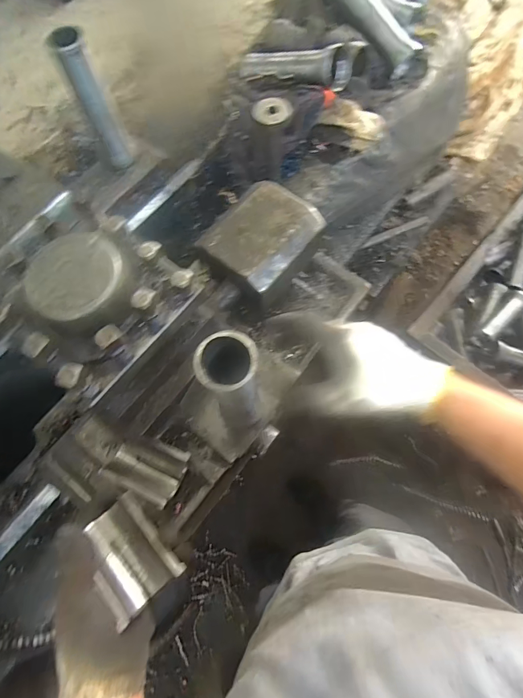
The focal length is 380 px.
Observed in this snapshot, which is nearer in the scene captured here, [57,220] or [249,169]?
[57,220]

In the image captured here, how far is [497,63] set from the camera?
40.90 inches

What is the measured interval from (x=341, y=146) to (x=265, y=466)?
3.315 feet

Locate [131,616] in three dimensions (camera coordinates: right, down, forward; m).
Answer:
(-0.109, 0.224, 0.322)

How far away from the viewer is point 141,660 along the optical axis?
321 millimetres

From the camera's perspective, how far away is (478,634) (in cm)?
21.8

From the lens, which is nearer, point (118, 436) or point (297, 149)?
point (118, 436)

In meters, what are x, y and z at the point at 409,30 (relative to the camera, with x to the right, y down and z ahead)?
(0.250, -0.535, 0.645)

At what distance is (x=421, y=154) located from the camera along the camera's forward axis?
0.82 metres

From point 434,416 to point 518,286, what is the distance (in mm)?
867

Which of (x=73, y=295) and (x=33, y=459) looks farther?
(x=33, y=459)

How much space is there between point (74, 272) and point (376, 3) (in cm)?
67.8

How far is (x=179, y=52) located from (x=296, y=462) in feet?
6.57

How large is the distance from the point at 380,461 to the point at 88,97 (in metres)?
1.28

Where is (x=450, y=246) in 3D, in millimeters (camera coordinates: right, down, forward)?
(766, -415, 1555)

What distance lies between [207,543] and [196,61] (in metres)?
2.11

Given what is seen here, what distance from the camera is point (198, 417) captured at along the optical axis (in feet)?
1.61

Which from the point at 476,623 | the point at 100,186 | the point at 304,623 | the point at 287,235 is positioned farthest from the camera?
the point at 100,186

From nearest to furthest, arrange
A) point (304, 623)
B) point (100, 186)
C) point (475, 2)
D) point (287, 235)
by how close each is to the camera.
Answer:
point (304, 623) → point (287, 235) → point (100, 186) → point (475, 2)

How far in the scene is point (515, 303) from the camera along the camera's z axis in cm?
94.7

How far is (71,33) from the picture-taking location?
1.558 feet

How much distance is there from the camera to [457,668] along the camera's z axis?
0.665 ft

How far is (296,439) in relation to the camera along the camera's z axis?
1.35 m
